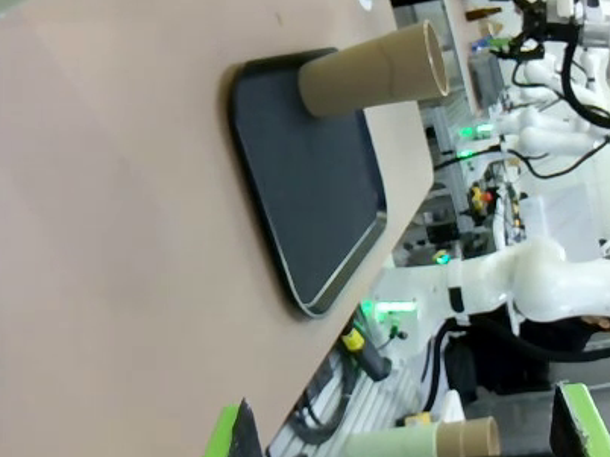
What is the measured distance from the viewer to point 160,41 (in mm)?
411

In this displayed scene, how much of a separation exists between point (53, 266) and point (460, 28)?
2322mm

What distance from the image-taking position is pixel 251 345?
0.460m

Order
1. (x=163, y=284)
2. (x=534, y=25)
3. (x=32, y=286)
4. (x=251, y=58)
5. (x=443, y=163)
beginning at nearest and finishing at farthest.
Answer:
(x=32, y=286) < (x=163, y=284) < (x=251, y=58) < (x=534, y=25) < (x=443, y=163)

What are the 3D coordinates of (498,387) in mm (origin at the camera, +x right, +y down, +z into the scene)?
(1096, 932, 2978)

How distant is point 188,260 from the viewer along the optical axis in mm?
409

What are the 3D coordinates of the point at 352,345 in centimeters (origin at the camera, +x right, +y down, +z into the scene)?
(7.8, 19.7, 92.1)

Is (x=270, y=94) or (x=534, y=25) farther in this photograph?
(x=534, y=25)

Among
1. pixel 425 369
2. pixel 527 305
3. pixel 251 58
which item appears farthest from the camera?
pixel 425 369

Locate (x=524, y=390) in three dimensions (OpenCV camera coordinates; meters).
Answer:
(1.259, 0.964, 2.973)

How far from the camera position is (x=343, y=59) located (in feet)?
1.932

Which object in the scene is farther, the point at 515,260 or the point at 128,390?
the point at 515,260

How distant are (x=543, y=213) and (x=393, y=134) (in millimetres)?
1809

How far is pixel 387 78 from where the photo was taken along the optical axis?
0.568 m

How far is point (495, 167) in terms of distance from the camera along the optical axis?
2.661 metres

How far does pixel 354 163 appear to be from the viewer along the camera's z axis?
29.19 inches

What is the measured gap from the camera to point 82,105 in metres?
0.331

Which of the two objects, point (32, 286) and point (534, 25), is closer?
point (32, 286)

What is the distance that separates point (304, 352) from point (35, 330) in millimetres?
306

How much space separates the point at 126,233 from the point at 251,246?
0.493ft

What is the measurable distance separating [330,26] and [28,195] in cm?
57.0

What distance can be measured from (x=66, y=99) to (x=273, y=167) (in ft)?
0.832

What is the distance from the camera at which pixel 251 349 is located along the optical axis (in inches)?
18.06
